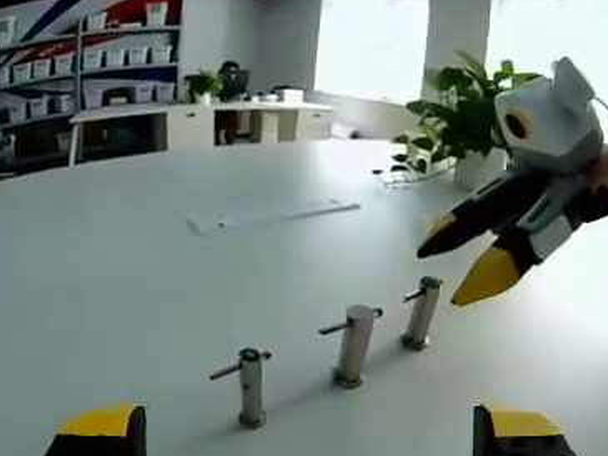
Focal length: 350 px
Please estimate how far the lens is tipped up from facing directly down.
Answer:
Roughly 67°.
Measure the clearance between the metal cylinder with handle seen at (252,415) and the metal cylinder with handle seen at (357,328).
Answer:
Roughly 0.04 meters.
